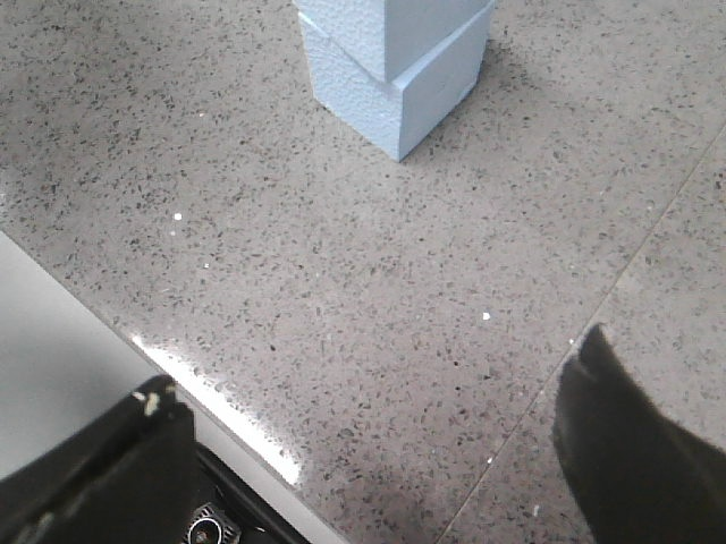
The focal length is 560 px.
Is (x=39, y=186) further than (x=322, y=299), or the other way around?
(x=39, y=186)

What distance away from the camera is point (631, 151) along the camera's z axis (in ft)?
0.912

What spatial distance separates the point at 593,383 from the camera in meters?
0.102

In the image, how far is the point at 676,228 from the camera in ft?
0.864

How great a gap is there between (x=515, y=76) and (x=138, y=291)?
0.218 metres

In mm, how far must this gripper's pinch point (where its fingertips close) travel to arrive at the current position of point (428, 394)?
128

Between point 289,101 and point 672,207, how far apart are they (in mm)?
196

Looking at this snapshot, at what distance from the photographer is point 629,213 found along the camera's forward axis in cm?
26.6

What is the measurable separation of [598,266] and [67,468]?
0.234 m

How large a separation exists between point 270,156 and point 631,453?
0.229 meters

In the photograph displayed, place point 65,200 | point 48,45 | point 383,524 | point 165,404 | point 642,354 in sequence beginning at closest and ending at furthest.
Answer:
point 165,404 → point 383,524 → point 642,354 → point 65,200 → point 48,45

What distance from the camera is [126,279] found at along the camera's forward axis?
262 millimetres

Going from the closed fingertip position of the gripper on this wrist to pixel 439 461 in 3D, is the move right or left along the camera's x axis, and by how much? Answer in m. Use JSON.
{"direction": "right", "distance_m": 0.030}

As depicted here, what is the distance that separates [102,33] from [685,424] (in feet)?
1.138

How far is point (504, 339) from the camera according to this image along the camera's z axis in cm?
24.7

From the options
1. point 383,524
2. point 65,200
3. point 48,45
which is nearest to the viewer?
point 383,524

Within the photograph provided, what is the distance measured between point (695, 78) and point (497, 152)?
0.373ft

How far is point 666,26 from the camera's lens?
30.4 centimetres

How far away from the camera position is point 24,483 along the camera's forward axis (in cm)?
7.6

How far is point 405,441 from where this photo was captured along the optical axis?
23.3cm

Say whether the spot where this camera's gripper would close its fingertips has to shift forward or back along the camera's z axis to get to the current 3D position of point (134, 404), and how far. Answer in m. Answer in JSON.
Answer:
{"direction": "back", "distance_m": 0.018}

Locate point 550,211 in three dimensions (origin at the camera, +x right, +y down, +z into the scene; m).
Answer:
(0.091, -0.023, 0.268)

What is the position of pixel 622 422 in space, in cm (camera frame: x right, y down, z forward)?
(4.2, 2.6, 8.9)

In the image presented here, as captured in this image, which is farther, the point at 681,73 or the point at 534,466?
the point at 681,73

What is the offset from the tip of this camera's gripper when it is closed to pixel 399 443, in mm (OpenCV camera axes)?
(14, 45, 116)

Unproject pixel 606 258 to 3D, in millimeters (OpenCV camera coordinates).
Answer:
(114, 0, 259)
